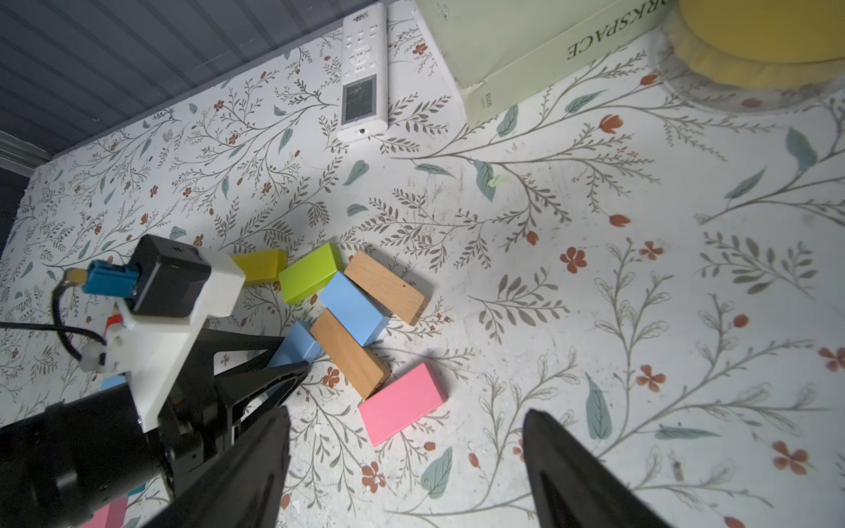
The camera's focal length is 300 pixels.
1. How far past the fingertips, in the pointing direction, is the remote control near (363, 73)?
Around 297 millimetres to go.
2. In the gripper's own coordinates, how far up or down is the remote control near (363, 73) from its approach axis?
It's 112 millimetres up in the gripper's frame.
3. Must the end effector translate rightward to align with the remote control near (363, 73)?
no
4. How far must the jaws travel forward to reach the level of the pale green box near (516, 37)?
About 216 millimetres.
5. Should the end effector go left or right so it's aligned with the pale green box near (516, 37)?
Should be right.
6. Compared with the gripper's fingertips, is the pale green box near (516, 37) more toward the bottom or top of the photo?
The pale green box near (516, 37) is nearer the top of the photo than the gripper's fingertips.
